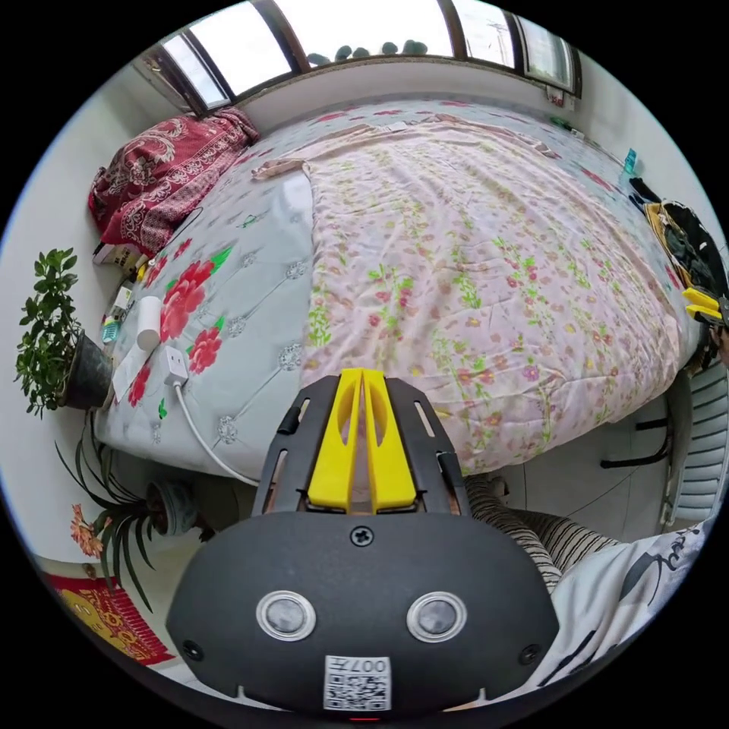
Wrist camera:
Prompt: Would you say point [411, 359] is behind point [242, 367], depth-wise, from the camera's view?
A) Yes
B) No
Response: B)

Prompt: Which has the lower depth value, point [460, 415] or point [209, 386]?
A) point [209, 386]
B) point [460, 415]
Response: B)

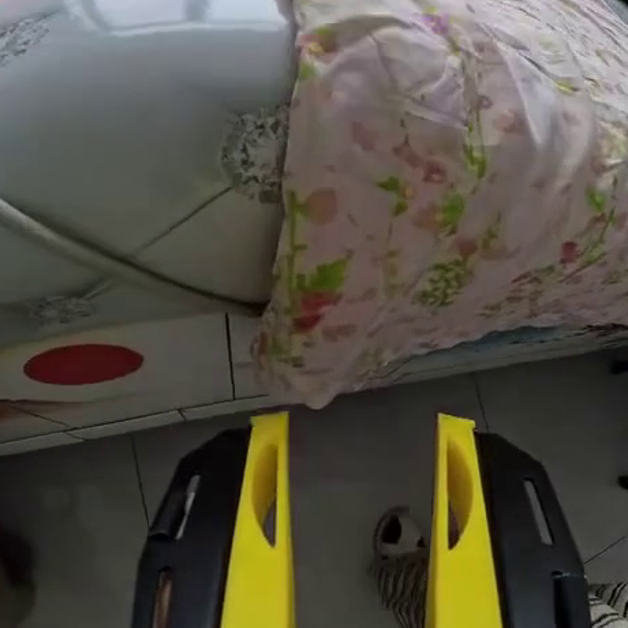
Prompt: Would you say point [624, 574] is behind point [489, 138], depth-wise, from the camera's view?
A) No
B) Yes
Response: B)

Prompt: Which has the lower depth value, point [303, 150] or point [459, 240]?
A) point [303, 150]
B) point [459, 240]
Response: A)

